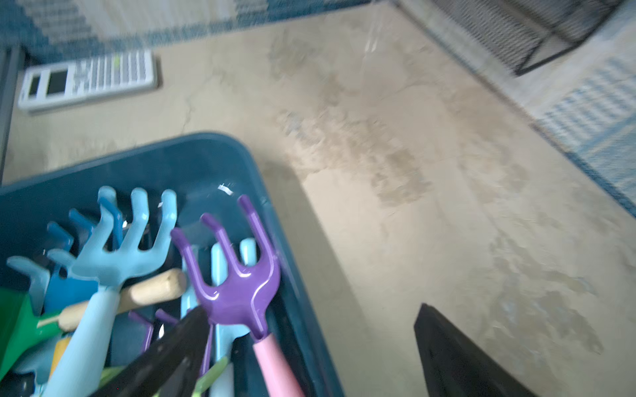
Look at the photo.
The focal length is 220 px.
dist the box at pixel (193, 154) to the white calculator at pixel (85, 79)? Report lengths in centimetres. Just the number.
28.5
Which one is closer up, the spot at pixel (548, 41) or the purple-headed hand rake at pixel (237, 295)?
purple-headed hand rake at pixel (237, 295)
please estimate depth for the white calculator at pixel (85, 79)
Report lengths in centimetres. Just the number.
35.4
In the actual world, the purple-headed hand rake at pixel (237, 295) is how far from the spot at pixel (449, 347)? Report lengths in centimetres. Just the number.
16.4
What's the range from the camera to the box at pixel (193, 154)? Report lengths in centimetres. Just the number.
24.8
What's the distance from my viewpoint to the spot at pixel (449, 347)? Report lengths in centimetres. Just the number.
7.6
